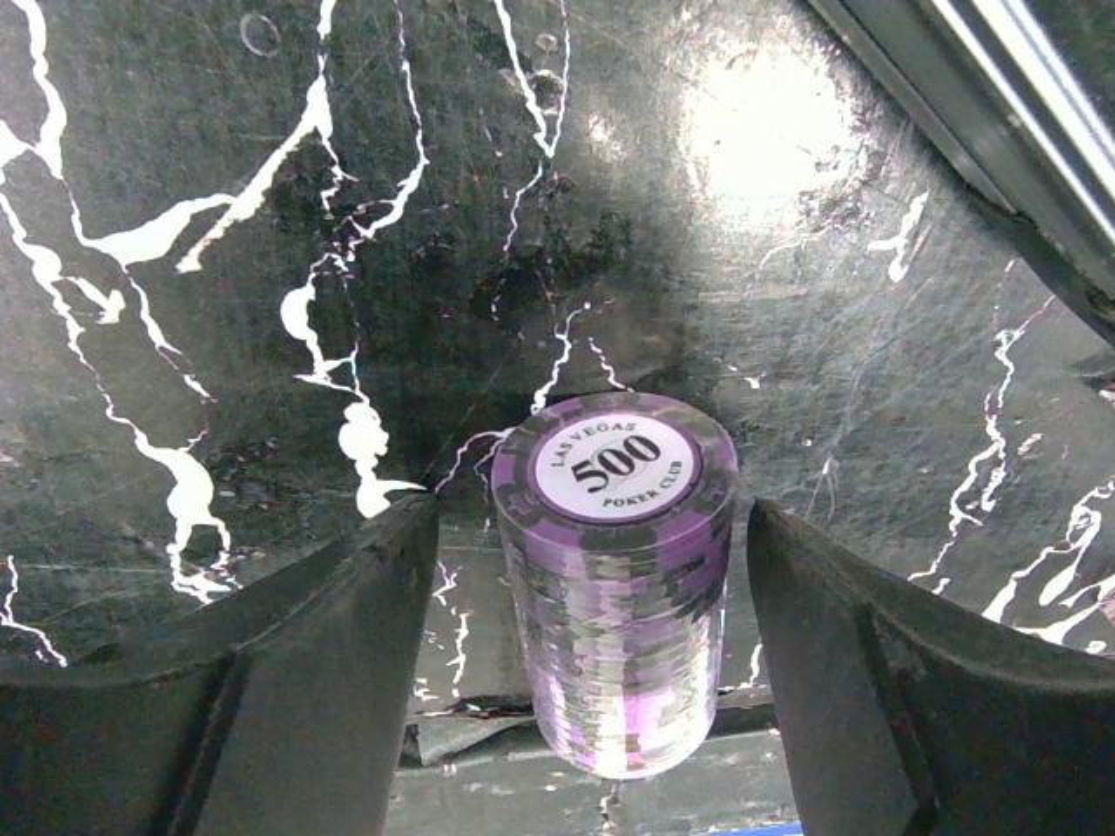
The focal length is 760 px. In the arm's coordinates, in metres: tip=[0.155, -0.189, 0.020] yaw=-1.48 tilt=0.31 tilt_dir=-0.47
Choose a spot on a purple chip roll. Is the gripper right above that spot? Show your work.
Purple chip roll: pixel (615, 465)
Going straight down, the gripper lands at: (587, 514)
Gap right in the picture ≈ 0.003 m
Gap up in the picture ≈ 0.024 m
Picture right, in the arm's axes = (cos(yaw), sin(yaw)) = (cos(-1.48), sin(-1.48)) = (0.091, -0.996)
Picture up, in the arm's axes = (-sin(yaw), cos(yaw)) = (0.996, 0.091)
Move = gap right · picture right + gap up · picture up = 0.003 · (0.091, -0.996) + 0.024 · (0.996, 0.091) = (0.024, -0.001) m
New position = tip + move = (0.155, -0.189) + (0.024, -0.001) = (0.179, -0.190) m
Length of the move = √(0.024² + (-0.001)²) = 0.024 m
Lined up (within 0.02 m)? 0.024 ≥ 0.02, so no
